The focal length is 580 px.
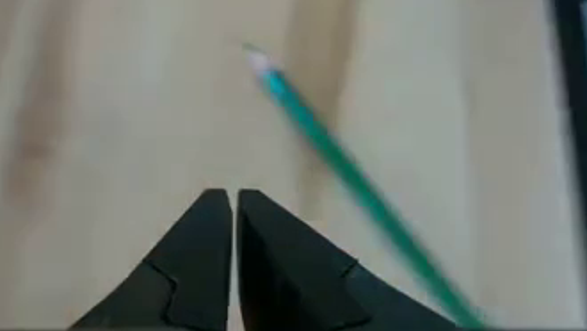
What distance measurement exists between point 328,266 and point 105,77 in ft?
0.465

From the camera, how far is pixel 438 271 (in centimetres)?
22.9

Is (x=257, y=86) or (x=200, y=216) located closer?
(x=200, y=216)

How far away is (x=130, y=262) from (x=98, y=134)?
44mm

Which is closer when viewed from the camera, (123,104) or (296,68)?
(123,104)

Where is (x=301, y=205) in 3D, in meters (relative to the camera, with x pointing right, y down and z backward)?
(0.002, 0.014, -0.212)

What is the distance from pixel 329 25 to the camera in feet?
0.787

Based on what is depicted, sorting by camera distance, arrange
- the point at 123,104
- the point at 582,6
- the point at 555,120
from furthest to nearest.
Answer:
the point at 582,6 > the point at 555,120 > the point at 123,104

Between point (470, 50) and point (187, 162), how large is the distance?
143 millimetres

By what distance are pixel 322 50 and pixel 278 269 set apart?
0.170 meters

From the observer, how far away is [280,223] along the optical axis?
9.0 cm

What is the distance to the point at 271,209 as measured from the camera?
9.7cm

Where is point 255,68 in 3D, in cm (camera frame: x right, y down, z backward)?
(-1.5, -3.7, -21.9)

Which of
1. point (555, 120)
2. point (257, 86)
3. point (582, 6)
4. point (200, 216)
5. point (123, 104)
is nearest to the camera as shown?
point (200, 216)

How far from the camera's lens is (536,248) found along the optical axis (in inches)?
9.91

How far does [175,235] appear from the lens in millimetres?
82

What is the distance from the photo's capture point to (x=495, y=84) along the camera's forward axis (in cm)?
26.8

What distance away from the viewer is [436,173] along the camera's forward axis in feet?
0.791

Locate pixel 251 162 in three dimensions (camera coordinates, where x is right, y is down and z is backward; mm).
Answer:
(-15, -1, -208)

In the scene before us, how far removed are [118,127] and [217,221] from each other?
0.114 metres

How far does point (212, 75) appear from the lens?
0.210 meters

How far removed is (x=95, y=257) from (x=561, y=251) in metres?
0.186

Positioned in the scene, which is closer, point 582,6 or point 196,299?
point 196,299
